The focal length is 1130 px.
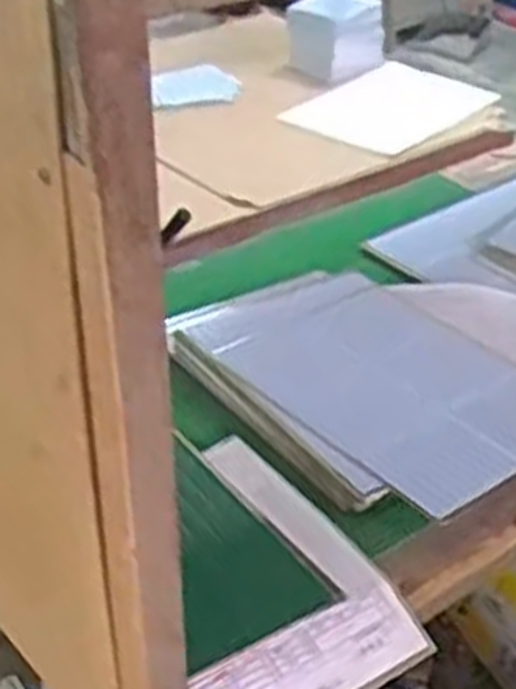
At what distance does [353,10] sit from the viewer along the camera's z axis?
191.0cm

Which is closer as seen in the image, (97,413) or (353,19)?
(97,413)

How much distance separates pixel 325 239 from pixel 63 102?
1.04 metres

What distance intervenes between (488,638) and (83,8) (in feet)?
4.29

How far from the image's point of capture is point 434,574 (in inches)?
39.83

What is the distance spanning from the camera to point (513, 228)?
4.997ft

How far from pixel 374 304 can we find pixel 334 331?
6.4 centimetres

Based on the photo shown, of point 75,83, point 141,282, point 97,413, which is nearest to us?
point 75,83

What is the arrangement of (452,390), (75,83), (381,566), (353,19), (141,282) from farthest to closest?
(353,19) > (452,390) > (381,566) > (141,282) > (75,83)

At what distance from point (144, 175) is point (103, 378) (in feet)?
0.42

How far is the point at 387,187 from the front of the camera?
162.6 cm

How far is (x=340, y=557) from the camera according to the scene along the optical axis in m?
1.03

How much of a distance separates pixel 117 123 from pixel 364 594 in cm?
54.1

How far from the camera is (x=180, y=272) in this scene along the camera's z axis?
1.49 metres

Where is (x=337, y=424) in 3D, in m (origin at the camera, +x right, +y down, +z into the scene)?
(0.089, 0.090, 1.258)

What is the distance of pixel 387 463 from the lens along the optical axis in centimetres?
117.8

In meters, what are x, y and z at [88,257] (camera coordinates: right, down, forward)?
(-0.090, -0.046, 0.612)

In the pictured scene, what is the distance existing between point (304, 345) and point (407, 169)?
502 millimetres

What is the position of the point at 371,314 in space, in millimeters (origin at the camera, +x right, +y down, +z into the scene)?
(132, -35, 1306)

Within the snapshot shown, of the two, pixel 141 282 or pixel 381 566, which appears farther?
pixel 381 566

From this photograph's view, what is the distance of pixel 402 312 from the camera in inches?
51.82

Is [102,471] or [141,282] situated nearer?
[141,282]

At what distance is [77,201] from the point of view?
1.947 ft
